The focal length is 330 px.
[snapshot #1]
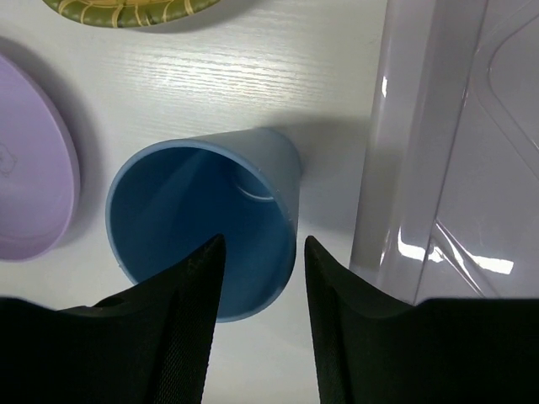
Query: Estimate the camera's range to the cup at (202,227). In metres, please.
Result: 0.206 metres.
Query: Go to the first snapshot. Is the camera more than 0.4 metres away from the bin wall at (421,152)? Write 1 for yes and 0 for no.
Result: 0
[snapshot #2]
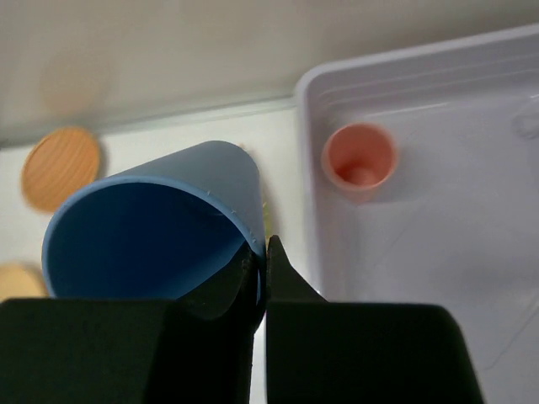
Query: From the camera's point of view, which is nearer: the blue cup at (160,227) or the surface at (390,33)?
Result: The blue cup at (160,227).
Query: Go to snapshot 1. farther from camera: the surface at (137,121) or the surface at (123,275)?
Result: The surface at (123,275).
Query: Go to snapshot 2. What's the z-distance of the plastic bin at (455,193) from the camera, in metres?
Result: 0.486 metres.
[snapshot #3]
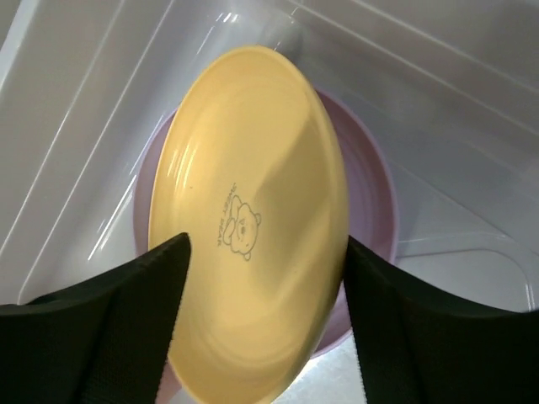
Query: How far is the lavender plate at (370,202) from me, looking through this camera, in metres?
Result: 0.217 metres.
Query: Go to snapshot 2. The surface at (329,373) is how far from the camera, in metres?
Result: 0.030 metres.
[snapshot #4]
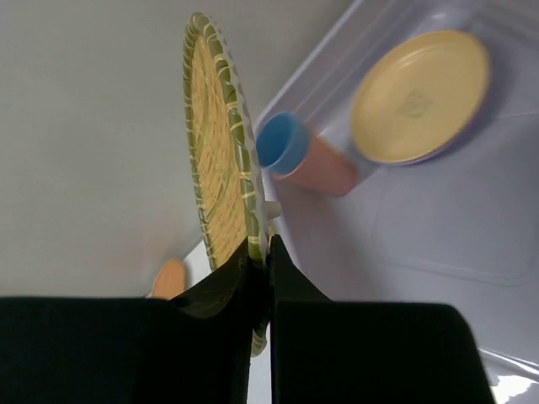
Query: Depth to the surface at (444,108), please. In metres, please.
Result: 0.415 metres.
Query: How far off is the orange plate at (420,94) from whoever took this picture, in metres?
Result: 0.455 metres.
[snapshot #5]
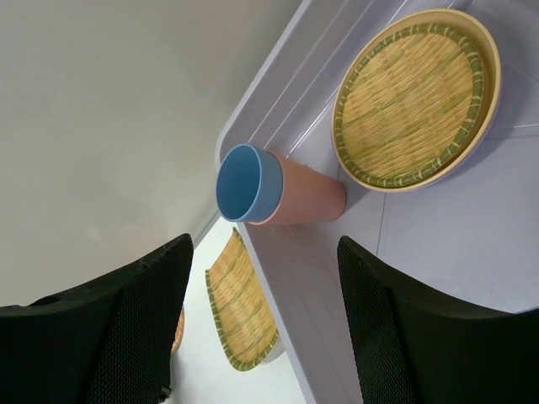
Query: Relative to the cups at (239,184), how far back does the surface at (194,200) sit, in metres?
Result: 0.258 metres.
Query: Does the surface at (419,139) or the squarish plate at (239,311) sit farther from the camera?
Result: The squarish plate at (239,311).
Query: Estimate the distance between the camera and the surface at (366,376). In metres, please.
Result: 0.099 metres.
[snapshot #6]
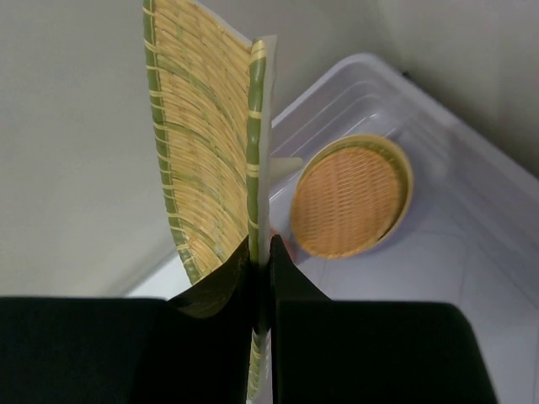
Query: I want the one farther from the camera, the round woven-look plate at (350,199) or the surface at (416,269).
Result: The round woven-look plate at (350,199).
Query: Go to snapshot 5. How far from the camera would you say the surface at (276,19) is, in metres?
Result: 0.434 metres.
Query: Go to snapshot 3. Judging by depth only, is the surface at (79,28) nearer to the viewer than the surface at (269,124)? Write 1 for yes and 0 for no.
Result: 0
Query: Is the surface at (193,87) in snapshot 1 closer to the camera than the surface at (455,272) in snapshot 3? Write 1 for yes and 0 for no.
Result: 0
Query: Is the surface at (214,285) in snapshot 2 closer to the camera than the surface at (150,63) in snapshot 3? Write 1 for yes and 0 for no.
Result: 1
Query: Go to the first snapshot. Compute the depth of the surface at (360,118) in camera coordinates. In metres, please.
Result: 0.231 metres.
